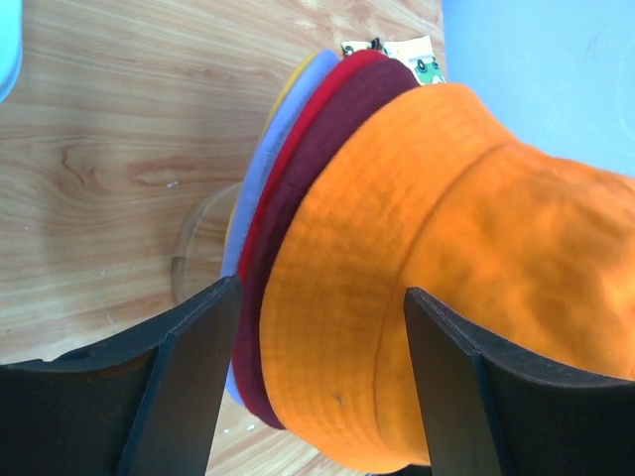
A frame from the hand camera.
What's the approach distance from the fingertips to the orange hat at (433, 200)?
A. 3.1 cm
B. 1.7 cm

A. 3.1 cm

In the left-right direction, how far is the orange hat at (433, 200) from the fingers?
A. left 4.4 cm
B. right 4.4 cm

B. right 4.4 cm

Which side of the fingers is the round-based stand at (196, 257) on, and how far over?
A. left 9.5 cm
B. right 9.5 cm

A. left 9.5 cm

How far does the hand need to go straight ahead to be even with the round-based stand?
A. 9.1 cm
B. 13.2 cm

A. 9.1 cm

